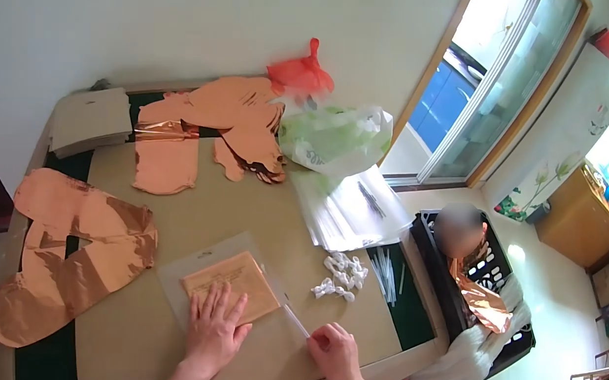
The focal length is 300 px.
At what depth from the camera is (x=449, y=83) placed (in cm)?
223.8

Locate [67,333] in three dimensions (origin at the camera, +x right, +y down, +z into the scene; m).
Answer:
(-0.392, 0.237, 0.349)

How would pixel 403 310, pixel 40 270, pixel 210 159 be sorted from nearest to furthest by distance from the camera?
pixel 40 270, pixel 403 310, pixel 210 159

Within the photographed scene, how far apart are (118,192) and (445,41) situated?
52.57 inches

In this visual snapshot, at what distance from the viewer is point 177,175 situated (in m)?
0.62

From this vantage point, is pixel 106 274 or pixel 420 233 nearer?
pixel 106 274

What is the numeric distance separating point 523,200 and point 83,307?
3.07m

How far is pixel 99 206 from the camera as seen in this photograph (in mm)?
513

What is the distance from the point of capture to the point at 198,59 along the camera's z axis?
914 millimetres

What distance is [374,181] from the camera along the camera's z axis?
79.6 centimetres

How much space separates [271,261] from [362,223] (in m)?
0.24

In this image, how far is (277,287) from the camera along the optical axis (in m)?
0.53

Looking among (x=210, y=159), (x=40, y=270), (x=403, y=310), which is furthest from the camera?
(x=210, y=159)

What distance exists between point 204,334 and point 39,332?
0.989ft

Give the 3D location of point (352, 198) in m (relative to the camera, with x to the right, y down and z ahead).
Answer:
(0.116, 0.019, 0.725)

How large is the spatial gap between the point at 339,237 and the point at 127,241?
42.8 centimetres

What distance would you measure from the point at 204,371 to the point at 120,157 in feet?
1.71

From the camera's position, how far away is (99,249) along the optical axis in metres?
0.46

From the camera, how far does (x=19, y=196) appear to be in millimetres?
452

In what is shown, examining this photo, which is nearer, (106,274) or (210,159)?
(106,274)

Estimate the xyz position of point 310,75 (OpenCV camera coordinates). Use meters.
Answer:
(0.030, -0.391, 0.992)

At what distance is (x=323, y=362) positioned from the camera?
1.406 ft

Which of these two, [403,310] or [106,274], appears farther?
[403,310]
